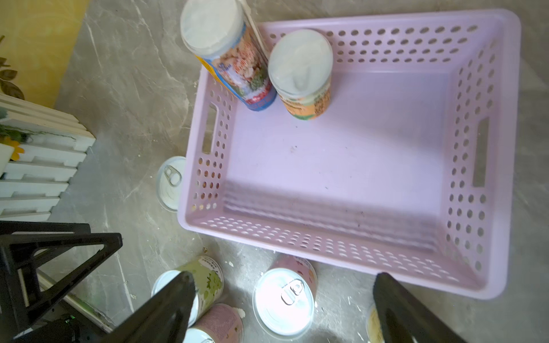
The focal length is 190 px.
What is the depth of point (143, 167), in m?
0.37
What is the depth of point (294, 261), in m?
0.26
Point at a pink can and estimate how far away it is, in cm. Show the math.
Position in the image: (284, 293)
Opposite edges: (254, 293), (314, 300)
Size in pixels = sqrt((314 - 254)^2 + (300 - 293)^2) = 60 px
Real size: about 7.3 cm
Depth = focal length * real size / size in pixels = 190 * 7.3 / 60 = 23.1 cm
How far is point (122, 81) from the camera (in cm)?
40.4
